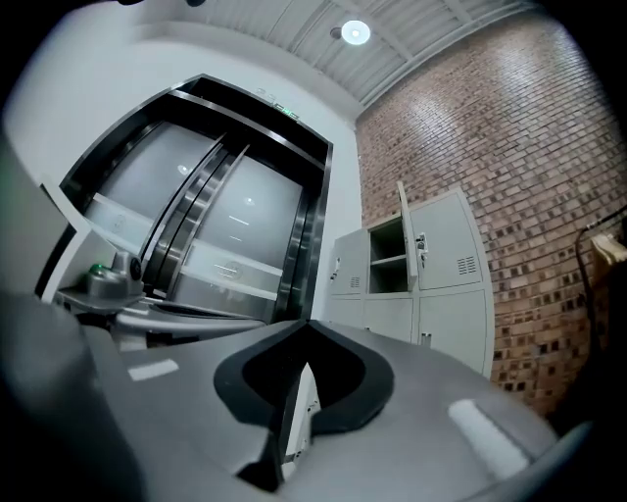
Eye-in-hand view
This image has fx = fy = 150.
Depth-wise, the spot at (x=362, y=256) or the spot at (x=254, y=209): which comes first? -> the spot at (x=362, y=256)
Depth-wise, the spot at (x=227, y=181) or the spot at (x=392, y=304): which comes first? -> the spot at (x=392, y=304)
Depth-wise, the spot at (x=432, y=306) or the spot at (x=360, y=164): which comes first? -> the spot at (x=432, y=306)
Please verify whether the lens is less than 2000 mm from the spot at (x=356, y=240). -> yes
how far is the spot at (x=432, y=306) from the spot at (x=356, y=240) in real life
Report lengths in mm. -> 622 mm
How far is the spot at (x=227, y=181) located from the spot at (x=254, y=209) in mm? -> 331 mm
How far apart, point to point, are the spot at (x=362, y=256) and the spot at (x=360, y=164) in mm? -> 1805 mm
